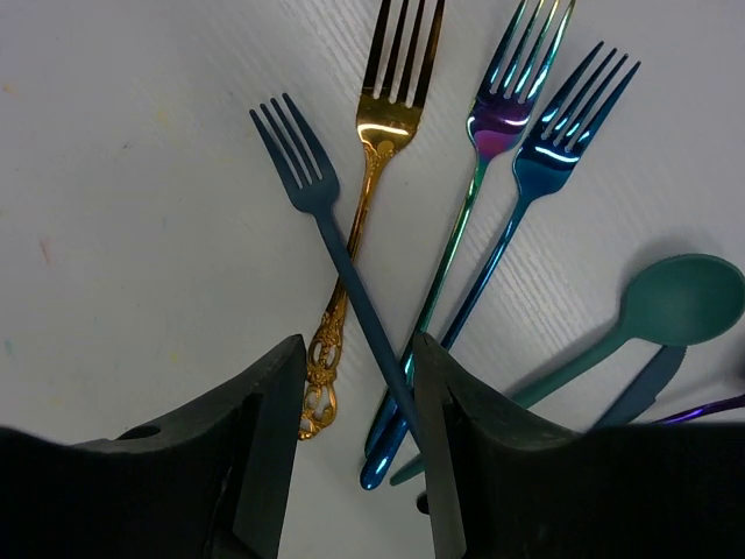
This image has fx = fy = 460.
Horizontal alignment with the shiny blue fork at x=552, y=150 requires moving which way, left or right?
Should be right.
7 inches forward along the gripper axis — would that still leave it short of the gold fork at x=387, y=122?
No.
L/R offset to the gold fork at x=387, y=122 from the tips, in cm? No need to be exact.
Maybe 1 centimetre right.
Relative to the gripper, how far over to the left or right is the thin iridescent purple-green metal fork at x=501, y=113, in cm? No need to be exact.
6 centimetres right, more or less.
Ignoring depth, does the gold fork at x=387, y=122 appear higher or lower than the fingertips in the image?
The gold fork at x=387, y=122 is higher in the image.
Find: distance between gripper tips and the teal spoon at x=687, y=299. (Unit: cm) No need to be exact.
Estimated at 14 centimetres.
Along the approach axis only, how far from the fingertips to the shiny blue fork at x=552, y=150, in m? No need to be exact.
0.08 metres forward.
